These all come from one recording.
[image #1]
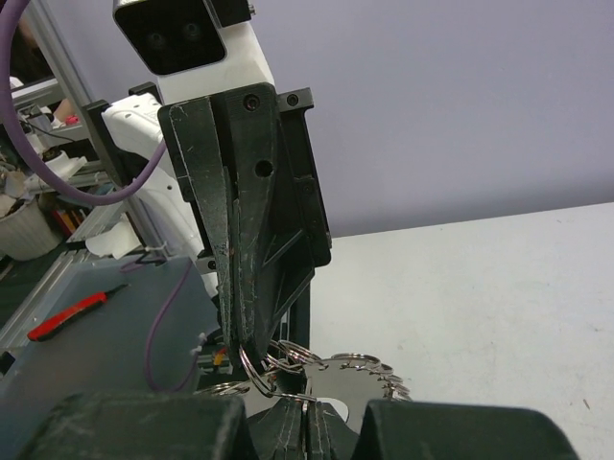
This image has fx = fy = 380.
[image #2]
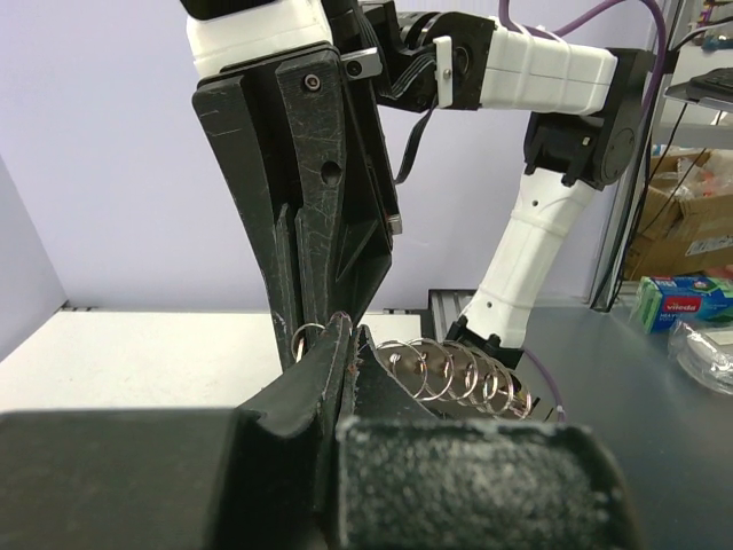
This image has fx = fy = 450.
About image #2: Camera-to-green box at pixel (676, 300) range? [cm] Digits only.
69.1
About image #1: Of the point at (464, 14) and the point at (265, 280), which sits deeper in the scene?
point at (464, 14)
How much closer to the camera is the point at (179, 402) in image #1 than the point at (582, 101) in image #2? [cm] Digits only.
35.5
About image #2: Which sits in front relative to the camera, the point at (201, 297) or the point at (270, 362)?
point at (270, 362)
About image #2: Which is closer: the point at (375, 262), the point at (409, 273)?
point at (375, 262)
